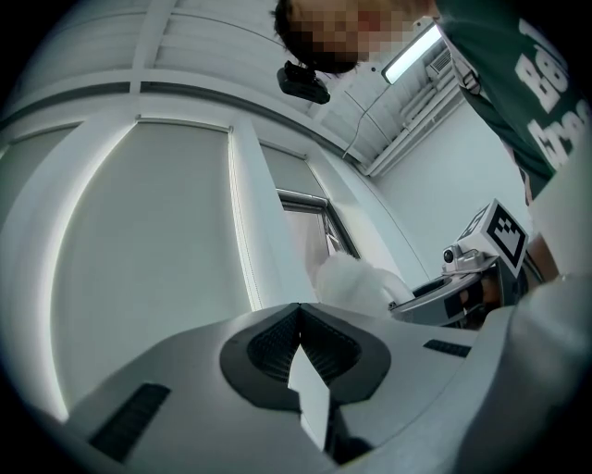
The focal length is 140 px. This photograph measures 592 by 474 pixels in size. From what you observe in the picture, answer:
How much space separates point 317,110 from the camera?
1.089 meters

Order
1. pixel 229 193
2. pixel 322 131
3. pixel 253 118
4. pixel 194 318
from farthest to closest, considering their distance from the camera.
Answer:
pixel 322 131 → pixel 253 118 → pixel 229 193 → pixel 194 318

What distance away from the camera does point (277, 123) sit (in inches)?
41.67

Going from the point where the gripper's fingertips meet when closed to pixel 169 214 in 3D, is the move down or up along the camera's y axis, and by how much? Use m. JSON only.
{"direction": "up", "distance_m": 0.139}

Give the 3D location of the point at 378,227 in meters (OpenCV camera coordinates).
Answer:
(0.601, -0.071, 0.932)

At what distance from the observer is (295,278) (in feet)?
1.154

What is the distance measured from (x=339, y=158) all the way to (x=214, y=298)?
1836 mm

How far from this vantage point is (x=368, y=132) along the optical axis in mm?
1587

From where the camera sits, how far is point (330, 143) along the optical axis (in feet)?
5.203

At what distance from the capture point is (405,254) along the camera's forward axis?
1.025 metres

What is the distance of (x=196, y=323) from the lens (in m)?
0.311

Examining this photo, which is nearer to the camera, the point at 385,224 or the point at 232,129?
the point at 232,129

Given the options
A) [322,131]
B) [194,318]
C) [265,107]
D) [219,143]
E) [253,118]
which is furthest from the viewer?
[322,131]

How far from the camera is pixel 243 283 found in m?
0.450

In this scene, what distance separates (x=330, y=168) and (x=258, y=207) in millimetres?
994

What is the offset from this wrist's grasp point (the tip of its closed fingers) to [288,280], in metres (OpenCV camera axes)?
(-0.028, 0.055, 0.226)

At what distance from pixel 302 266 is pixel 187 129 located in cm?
118.6

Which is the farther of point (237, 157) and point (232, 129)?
point (232, 129)

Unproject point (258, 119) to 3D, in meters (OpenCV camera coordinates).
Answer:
(-0.307, -0.955, 0.921)

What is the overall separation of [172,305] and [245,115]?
125.6cm

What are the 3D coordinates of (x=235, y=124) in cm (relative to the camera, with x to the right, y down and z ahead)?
(-44.2, -81.8, 80.6)

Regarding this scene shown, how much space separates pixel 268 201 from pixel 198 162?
1.760 feet

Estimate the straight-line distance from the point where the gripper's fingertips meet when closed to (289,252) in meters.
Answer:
0.278

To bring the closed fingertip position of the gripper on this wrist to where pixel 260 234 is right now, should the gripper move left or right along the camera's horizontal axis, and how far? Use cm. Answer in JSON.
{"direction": "left", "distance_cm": 11.5}

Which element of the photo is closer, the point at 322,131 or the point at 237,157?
the point at 237,157

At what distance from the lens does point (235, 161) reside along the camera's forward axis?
653mm

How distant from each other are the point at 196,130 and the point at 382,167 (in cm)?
228.8
